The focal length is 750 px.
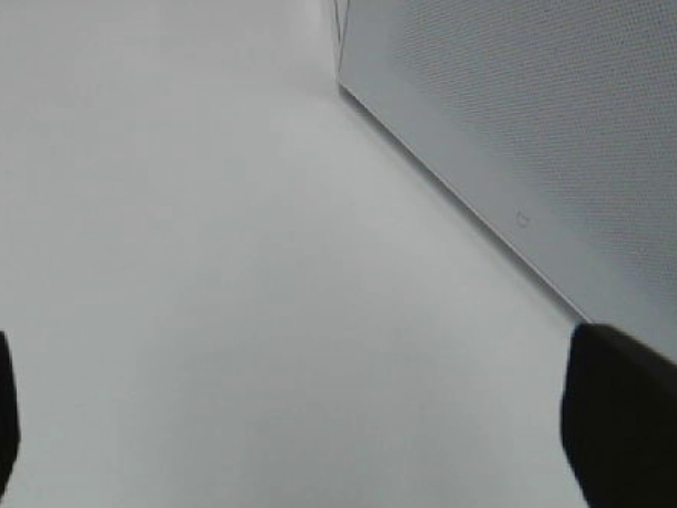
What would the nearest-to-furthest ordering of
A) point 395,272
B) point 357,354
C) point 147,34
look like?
point 357,354, point 395,272, point 147,34

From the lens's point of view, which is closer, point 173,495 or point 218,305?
point 173,495

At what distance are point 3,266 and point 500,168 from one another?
290 mm

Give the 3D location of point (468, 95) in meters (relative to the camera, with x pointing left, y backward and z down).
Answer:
(-0.075, -0.430, -0.091)

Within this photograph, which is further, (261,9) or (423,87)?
(261,9)

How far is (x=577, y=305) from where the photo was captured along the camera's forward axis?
43.8 cm

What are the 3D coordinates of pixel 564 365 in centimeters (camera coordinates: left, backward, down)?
(-12.1, -42.3, 5.9)

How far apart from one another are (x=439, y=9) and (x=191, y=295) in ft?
0.699

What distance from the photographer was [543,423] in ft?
1.315

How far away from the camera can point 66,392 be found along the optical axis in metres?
0.381

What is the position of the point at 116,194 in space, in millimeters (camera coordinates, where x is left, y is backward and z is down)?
(139, -462, -37)

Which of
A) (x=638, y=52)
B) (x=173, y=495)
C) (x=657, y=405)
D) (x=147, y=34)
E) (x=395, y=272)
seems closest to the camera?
(x=657, y=405)

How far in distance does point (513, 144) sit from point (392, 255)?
0.096 metres

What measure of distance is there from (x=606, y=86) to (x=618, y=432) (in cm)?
27.5

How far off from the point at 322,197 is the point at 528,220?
0.411 ft

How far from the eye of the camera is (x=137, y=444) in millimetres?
369

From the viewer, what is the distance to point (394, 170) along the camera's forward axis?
0.498 m

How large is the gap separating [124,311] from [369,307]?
5.38 inches

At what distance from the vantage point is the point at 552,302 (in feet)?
1.465

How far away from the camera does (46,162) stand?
1.552ft

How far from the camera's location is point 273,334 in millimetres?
414

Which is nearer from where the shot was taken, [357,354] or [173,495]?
[173,495]

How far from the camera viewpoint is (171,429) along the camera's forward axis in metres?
0.376
